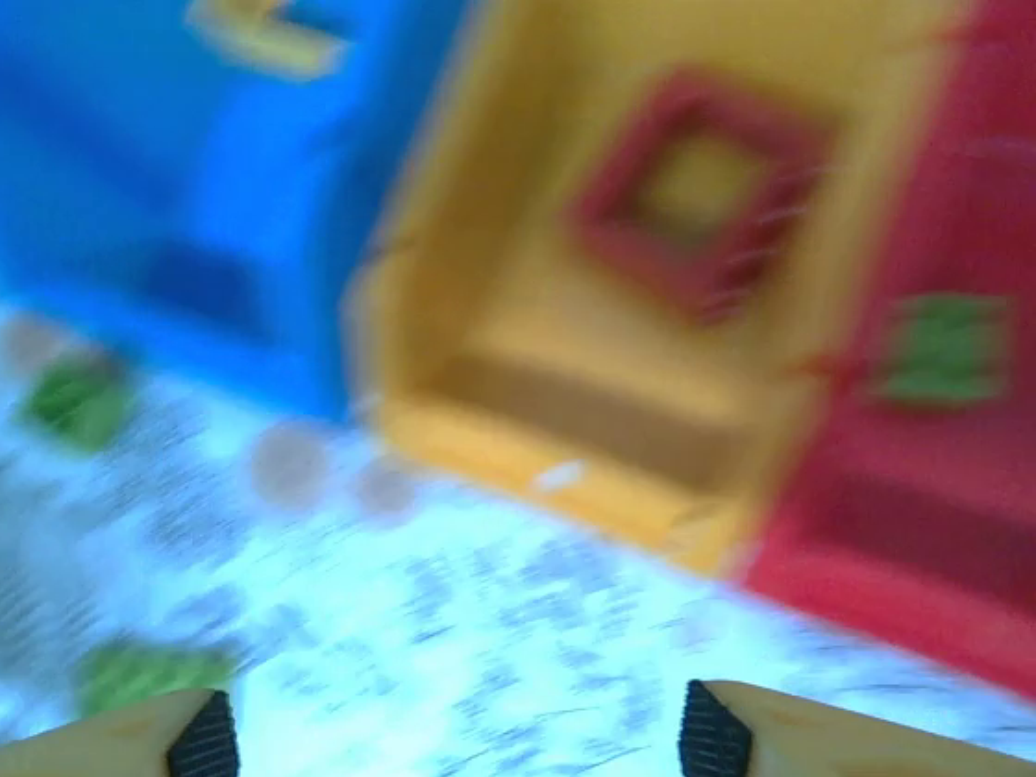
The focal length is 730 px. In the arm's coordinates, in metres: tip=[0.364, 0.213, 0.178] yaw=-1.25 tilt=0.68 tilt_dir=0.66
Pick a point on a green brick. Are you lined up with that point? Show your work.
Green brick: at (944, 350)
Spot straight below the gripper: (578, 636)
Error right in the picture ≈ 0.113 m
Error up in the picture ≈ 0.084 m
Picture right, in the arm's axes = (cos(yaw), sin(yaw)) = (cos(-1.25), sin(-1.25)) = (0.315, -0.949)
Picture up, in the arm's axes = (-sin(yaw), cos(yaw)) = (0.949, 0.315)
Move = error right × picture right + error up × picture up = 0.113 × (0.315, -0.949) + 0.084 × (0.949, 0.315) = (0.115, -0.081) m
New position = tip + move = (0.364, 0.213) + (0.115, -0.081) = (0.479, 0.132) m
Distance to move = √(0.115² + (-0.081)²) = 0.141 m
Lined up (within 0.02 m)? 0.141 ≥ 0.02, so no
